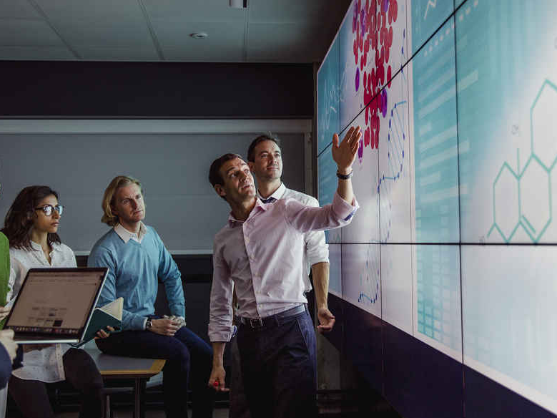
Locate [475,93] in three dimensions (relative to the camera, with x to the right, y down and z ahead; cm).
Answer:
(52, -31, 155)

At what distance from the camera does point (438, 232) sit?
1833mm

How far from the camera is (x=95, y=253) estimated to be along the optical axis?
313 centimetres

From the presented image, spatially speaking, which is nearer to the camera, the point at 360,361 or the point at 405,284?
the point at 405,284

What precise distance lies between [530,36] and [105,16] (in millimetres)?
3396

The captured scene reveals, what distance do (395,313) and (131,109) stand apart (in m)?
3.41

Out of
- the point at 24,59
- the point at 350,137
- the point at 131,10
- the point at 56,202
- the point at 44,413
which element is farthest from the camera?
the point at 24,59

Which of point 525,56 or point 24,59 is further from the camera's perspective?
point 24,59

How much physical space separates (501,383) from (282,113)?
3.87 meters

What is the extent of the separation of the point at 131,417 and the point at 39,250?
6.03 ft

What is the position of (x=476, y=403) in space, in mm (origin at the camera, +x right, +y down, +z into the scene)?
(525, 515, 1564)

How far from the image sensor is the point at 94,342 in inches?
135

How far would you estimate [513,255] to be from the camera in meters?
1.36

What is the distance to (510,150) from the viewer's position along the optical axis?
1.37 metres

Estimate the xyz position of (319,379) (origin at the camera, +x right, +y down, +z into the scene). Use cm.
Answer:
(33, 135, 463)

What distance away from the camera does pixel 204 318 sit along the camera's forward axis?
4899 millimetres

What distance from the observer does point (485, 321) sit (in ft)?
4.95

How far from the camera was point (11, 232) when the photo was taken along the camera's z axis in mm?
3100

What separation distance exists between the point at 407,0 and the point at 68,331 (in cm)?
162

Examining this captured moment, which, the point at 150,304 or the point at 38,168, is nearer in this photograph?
the point at 150,304

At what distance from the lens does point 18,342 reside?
1.30 m

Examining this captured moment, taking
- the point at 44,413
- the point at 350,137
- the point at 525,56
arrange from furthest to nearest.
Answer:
the point at 44,413 > the point at 350,137 > the point at 525,56

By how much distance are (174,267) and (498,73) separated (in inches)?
100
